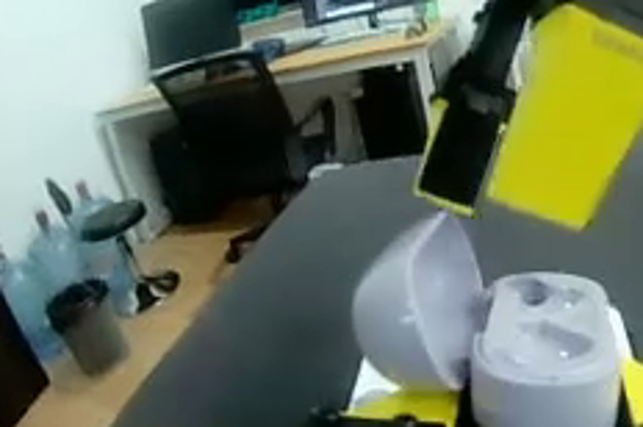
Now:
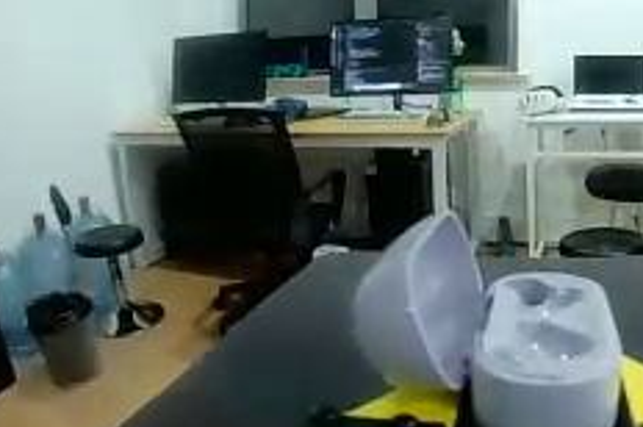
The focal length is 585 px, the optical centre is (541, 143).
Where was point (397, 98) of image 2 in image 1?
[372, 17]
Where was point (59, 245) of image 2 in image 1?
[65, 237]
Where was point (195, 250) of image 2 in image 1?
[198, 210]
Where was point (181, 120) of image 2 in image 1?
[162, 83]
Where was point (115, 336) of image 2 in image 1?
[136, 313]
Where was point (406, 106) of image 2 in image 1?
[382, 23]
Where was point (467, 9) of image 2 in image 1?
out of view
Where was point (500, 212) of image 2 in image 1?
hidden
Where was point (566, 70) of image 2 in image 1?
out of view
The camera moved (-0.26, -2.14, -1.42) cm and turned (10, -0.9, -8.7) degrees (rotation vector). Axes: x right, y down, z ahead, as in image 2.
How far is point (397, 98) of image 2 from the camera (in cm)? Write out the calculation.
Match in image 1: (372, 17)
Lens distortion: too large to triangulate
Depth ≈ 253.8 cm
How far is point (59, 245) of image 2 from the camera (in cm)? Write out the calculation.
Match in image 1: (65, 237)
Lens distortion: too large to triangulate
Depth ≈ 163.3 cm
